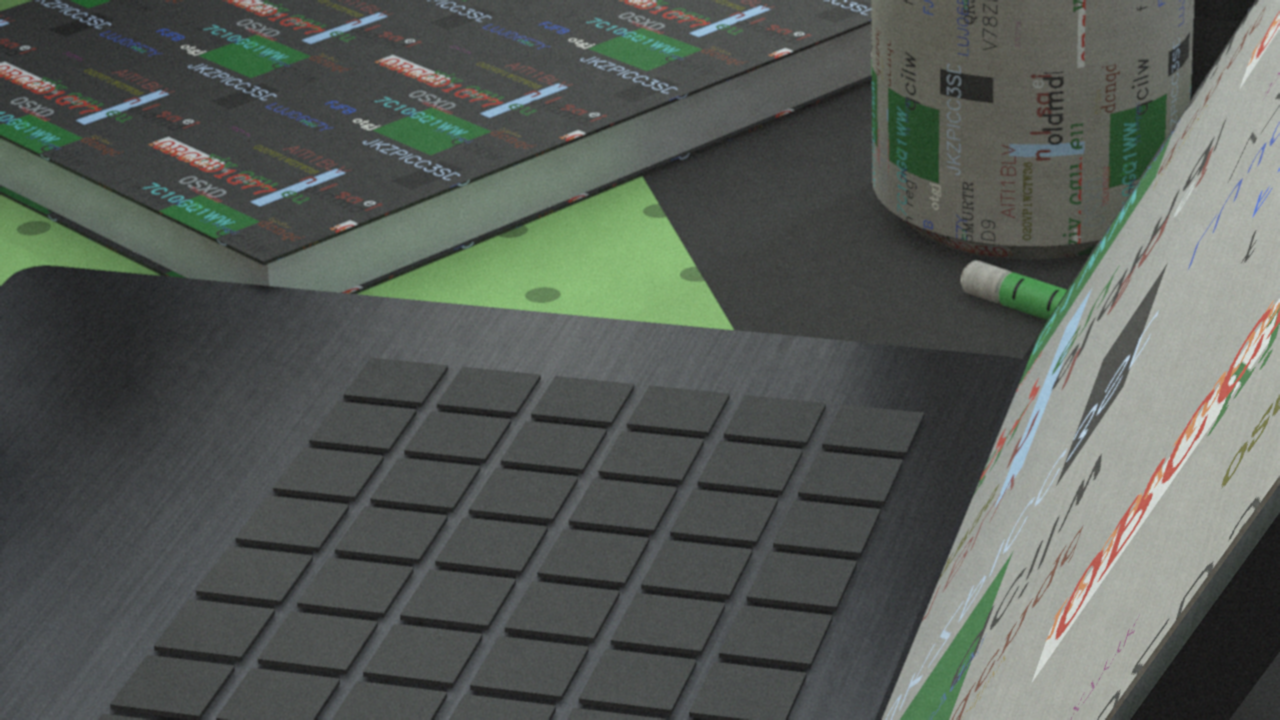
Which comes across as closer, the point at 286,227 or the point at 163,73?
the point at 286,227

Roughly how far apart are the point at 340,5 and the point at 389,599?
27.8 centimetres

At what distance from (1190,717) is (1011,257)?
425mm

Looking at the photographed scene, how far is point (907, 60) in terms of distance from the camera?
773 mm

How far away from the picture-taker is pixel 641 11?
876mm

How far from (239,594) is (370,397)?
0.076 meters

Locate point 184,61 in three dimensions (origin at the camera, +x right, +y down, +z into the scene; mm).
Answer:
(-106, -70, 858)

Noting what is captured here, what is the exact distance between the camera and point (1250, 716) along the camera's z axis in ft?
2.045

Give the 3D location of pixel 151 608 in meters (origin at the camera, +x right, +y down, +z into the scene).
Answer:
(-0.085, 0.043, 0.643)

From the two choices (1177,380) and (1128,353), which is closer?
(1177,380)

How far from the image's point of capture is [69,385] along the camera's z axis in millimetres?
720

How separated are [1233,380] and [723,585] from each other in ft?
0.738

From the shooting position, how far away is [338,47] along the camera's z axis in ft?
2.828

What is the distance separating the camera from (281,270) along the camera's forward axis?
2.510ft

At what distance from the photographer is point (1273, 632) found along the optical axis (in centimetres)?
35.8

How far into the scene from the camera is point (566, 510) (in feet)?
2.195

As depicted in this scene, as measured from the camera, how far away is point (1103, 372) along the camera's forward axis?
56.2cm

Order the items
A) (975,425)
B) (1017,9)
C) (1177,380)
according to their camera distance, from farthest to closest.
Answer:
(1017,9) → (975,425) → (1177,380)

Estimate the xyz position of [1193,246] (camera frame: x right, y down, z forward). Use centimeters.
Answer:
(8.2, -1.7, 54.2)

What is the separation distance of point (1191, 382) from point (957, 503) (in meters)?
0.208

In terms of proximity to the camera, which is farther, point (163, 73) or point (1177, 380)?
point (163, 73)

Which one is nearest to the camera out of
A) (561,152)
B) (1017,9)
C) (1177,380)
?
(1177,380)
